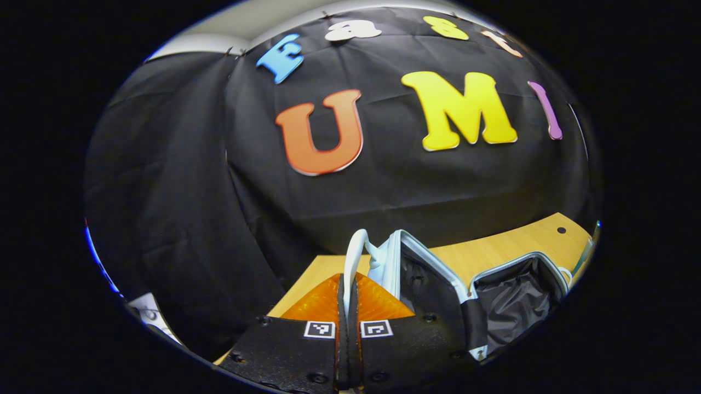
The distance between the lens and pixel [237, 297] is 0.42 m.
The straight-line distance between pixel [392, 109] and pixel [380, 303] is 0.50 m.
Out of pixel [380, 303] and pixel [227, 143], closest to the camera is pixel [380, 303].
